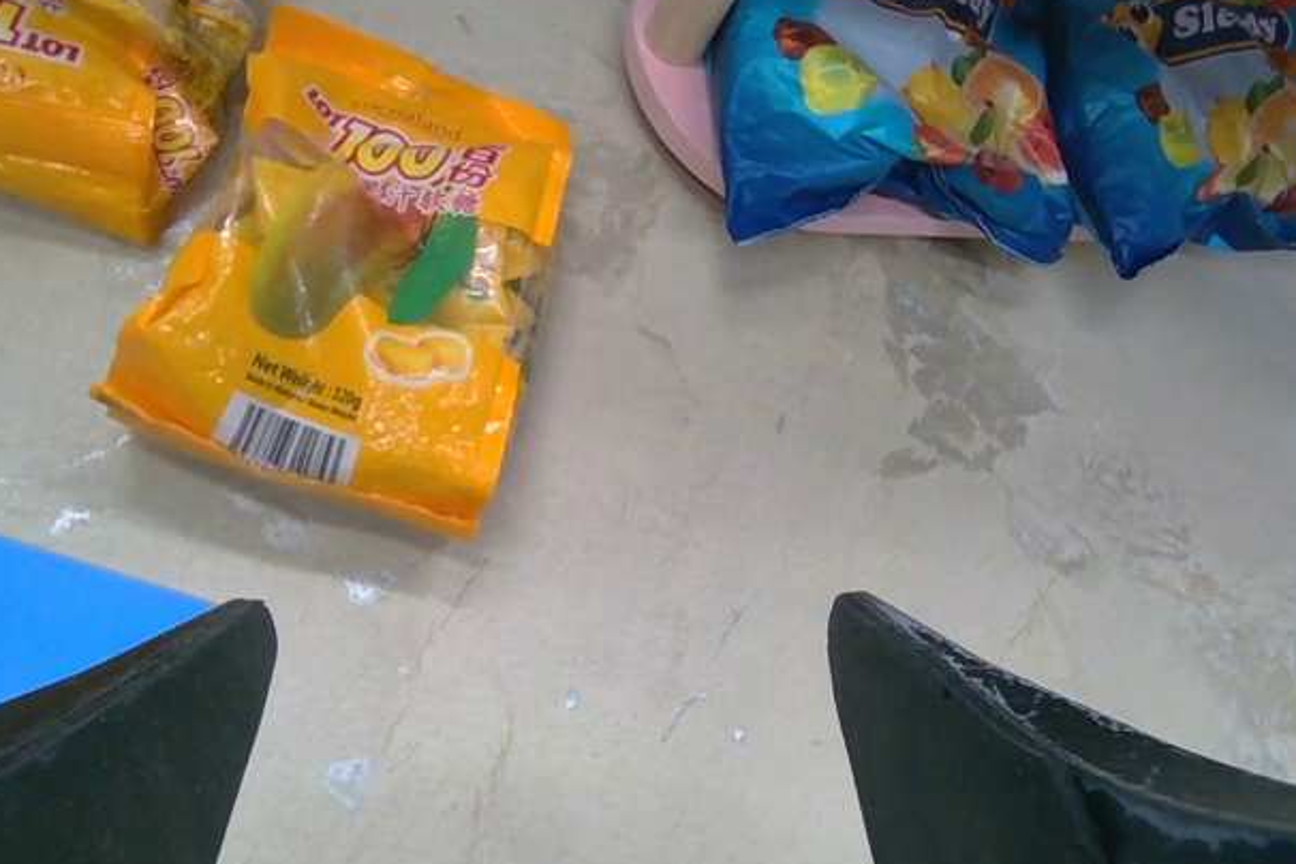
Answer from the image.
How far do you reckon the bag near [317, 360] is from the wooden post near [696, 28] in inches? 9.2 inches
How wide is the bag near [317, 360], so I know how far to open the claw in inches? 4.3 inches
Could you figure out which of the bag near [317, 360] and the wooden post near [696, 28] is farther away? the wooden post
